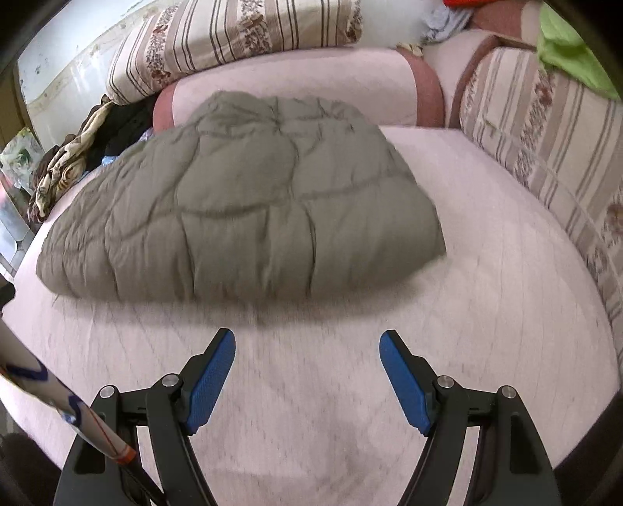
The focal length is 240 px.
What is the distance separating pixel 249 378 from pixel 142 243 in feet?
0.45

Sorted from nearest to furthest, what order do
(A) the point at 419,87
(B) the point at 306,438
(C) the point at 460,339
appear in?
1. (B) the point at 306,438
2. (C) the point at 460,339
3. (A) the point at 419,87

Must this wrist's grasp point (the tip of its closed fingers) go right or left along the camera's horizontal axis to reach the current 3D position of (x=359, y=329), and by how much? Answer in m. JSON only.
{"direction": "right", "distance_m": 0.040}

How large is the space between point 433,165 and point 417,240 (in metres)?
0.27

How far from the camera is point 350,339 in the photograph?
0.18 metres

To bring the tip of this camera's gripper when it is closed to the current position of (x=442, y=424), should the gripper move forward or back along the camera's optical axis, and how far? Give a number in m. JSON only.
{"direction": "back", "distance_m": 0.080}

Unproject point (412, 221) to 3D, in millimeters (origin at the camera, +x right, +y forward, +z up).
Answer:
(82, 173, 37)

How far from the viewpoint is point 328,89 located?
456 millimetres

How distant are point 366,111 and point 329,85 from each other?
0.11 metres

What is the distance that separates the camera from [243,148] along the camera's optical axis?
205 mm

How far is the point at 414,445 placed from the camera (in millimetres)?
122

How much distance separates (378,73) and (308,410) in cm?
67.4

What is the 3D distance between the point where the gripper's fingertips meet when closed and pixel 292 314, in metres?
0.07

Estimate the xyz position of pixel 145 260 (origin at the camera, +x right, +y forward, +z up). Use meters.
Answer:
(-0.132, 0.164, 0.006)

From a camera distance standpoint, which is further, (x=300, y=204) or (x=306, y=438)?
(x=300, y=204)

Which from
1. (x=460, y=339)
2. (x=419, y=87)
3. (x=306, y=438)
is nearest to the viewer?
(x=306, y=438)

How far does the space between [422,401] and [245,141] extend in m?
0.25

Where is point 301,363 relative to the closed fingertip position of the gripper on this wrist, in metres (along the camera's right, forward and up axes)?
(-0.006, 0.040, -0.034)

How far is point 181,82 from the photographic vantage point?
42.8cm

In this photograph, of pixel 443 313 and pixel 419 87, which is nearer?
pixel 443 313

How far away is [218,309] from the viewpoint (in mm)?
200

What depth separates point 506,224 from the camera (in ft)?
0.83

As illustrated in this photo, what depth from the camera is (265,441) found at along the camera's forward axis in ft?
0.44

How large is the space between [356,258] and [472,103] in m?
0.56

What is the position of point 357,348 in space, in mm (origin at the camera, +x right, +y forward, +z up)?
(38, 174, -61)

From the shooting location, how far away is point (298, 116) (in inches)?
10.15

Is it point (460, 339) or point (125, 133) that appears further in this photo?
point (125, 133)
